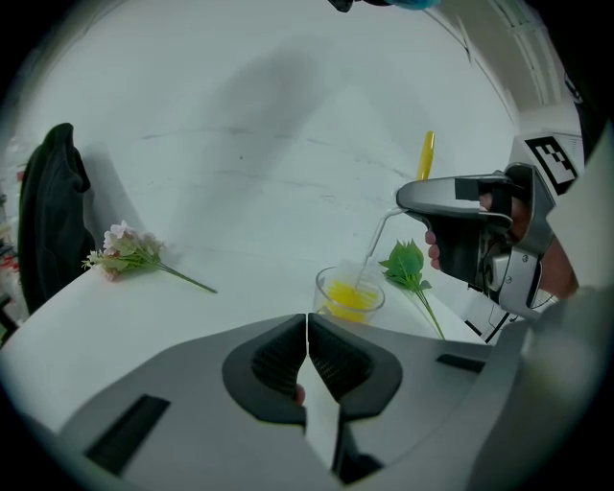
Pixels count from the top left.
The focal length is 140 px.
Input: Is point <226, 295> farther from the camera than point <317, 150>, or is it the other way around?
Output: point <317, 150>
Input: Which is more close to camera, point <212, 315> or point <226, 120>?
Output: point <212, 315>
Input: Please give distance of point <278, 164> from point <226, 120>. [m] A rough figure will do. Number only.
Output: 0.18
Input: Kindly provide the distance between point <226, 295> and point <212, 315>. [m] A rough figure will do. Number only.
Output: 0.05
